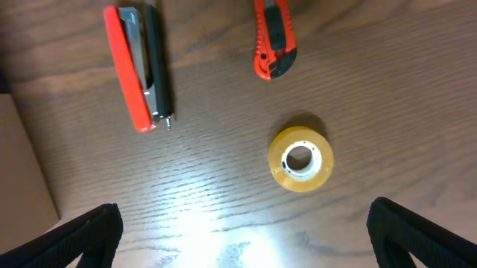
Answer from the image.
[request] If a crop box centered on the red stapler were slid until it was centered on the red box cutter, would it slide right or left?
[reply] right
[request] Which side of the red box cutter, right or left in the camera view, faces away from the red stapler?
[reply] right
[request] In a y-up frame laid over the photo, is the y component of the offset vector from the red box cutter toward the yellow tape roll negative or positive?
[reply] negative
